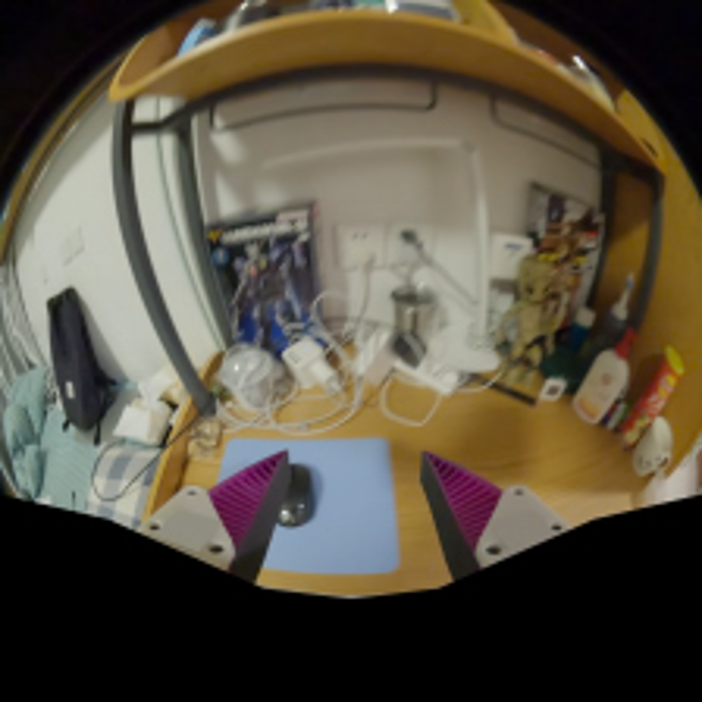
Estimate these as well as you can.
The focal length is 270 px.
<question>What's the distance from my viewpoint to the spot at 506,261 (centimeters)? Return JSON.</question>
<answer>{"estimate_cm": 44.2}</answer>
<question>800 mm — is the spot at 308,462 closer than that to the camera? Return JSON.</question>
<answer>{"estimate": true}</answer>
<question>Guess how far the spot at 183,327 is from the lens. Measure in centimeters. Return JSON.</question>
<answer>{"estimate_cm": 58.9}</answer>
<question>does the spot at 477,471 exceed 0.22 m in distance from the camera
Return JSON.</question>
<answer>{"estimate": true}</answer>
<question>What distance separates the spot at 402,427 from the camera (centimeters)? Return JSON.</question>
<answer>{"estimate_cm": 42.5}</answer>
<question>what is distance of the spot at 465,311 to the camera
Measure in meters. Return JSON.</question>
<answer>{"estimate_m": 0.572}</answer>
